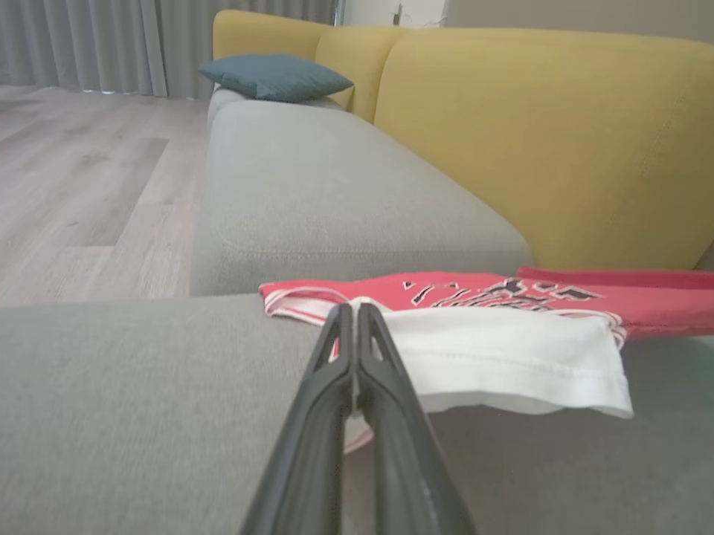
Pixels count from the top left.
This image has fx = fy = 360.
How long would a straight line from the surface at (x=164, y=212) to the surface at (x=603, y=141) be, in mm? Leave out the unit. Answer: 1222
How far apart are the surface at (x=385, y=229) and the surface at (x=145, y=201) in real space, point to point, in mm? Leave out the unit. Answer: 1090
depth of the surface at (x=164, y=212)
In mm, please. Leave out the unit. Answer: 1222
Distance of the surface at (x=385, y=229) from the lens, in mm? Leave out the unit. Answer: 551
